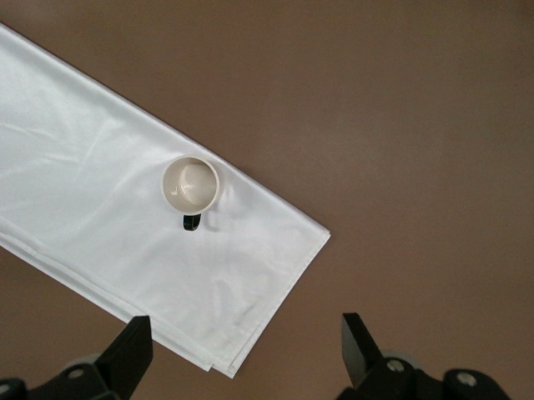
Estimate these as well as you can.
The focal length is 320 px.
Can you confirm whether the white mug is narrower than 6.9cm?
No
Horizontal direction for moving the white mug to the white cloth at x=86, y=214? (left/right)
left
